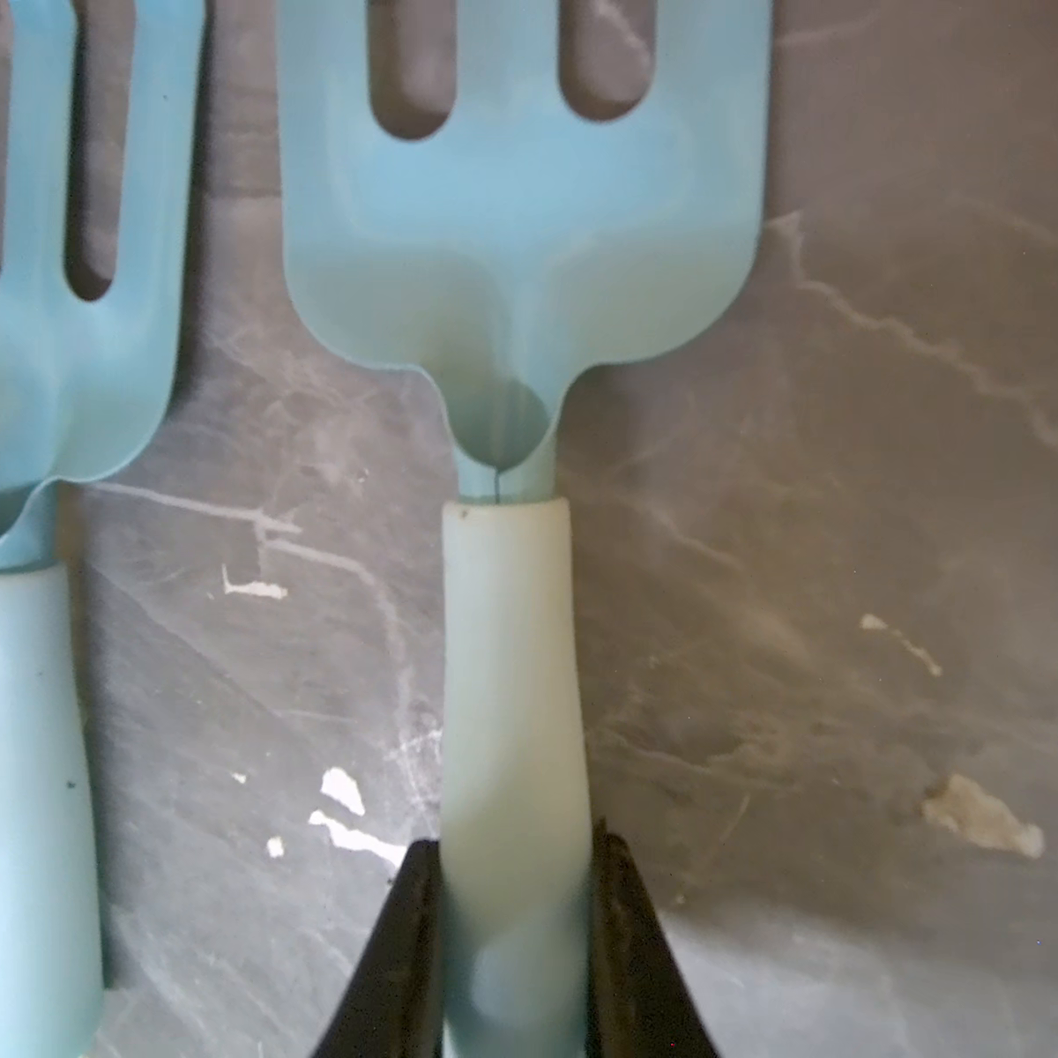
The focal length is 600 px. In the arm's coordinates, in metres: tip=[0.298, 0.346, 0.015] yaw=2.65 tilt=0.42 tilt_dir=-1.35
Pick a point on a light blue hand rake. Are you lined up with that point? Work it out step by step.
Light blue hand rake: pixel (30, 376)
Going straight down, the gripper lands at: (506, 872)
Gap right in the image ≈ -0.096 m
Gap up in the image ≈ 0.075 m
Image right, in the arm's axes = (cos(yaw), sin(yaw)) = (cos(2.65), sin(2.65)) = (-0.882, 0.472)
Image up, in the arm's axes = (-sin(yaw), cos(yaw)) = (-0.472, -0.882)
Move = gap right × image right + gap up × image up = -0.096 × (-0.882, 0.472) + 0.075 × (-0.472, -0.882) = (0.049, -0.111) m
New position = tip + move = (0.298, 0.346) + (0.049, -0.111) = (0.347, 0.235) m
Length of the move = √(0.049² + (-0.111)²) = 0.121 m
Lined up (within 0.02 m)? 0.121 ≥ 0.02, so no
